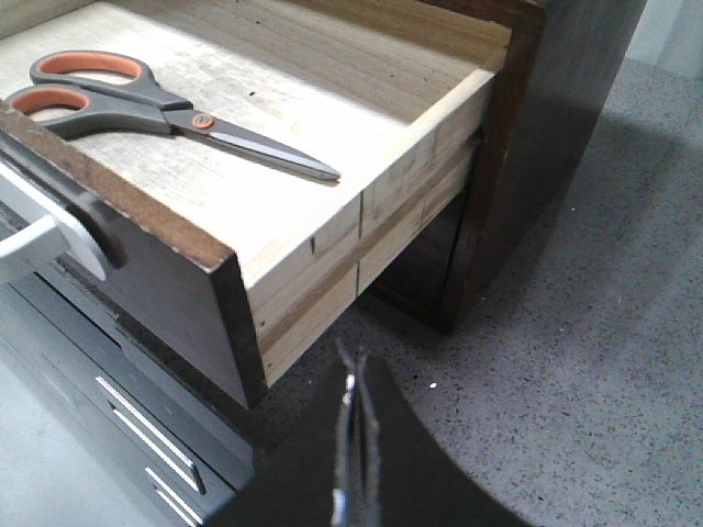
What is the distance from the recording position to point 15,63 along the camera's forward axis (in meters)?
0.33

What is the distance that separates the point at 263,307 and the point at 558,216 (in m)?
0.33

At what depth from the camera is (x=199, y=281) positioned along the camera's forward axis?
13.9cm

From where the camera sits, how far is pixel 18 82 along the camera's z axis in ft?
1.04

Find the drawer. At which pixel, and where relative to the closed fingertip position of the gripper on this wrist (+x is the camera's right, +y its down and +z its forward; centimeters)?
(330, 219), offset (-0.9, -4.3, 5.7)

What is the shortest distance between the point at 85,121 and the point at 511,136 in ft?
0.70

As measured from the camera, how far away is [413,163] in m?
0.21

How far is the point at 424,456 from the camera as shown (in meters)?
0.08

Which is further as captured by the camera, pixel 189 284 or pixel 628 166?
pixel 628 166

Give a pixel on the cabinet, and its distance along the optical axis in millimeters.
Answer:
(548, 131), 301 millimeters

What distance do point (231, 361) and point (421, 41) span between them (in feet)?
0.85

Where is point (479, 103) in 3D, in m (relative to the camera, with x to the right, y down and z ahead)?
(0.053, -0.064, 0.231)

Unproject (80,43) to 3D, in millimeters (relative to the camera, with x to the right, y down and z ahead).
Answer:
(-178, -135, 350)

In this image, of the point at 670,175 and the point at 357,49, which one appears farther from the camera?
the point at 670,175

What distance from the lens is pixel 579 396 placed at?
0.32 metres

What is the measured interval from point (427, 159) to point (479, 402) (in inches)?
6.40

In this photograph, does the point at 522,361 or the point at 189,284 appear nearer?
the point at 189,284

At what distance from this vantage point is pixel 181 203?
9.76 inches

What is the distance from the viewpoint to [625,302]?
37.3 cm
